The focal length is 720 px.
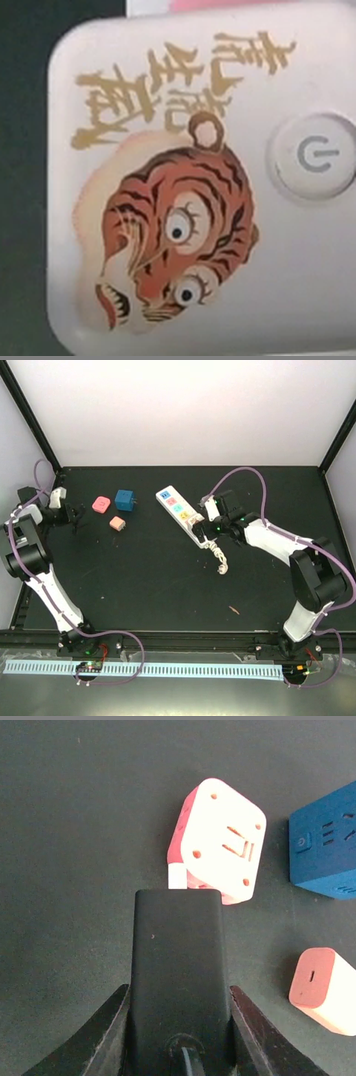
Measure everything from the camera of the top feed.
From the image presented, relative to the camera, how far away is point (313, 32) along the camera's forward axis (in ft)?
0.369

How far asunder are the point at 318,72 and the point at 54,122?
0.043 metres

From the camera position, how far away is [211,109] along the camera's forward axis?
0.112 m

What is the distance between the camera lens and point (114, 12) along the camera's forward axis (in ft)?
0.705

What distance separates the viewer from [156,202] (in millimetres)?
111

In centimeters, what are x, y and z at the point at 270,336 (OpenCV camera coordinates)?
(1.4, 2.3, 10.6)

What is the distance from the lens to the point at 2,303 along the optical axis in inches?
8.02

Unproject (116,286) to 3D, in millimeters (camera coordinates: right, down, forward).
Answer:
(-9, 16, 109)

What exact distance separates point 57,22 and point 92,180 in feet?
0.385

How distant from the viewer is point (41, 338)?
20.0cm

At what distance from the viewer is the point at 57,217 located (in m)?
0.114

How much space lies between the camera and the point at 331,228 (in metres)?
0.106

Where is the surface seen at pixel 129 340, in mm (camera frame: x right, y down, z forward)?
(-7, 24, 108)

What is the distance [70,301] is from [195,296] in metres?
0.019

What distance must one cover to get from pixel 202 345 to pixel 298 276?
17mm

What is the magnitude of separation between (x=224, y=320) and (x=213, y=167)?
2.3 cm

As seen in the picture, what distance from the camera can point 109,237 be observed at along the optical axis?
0.363 feet
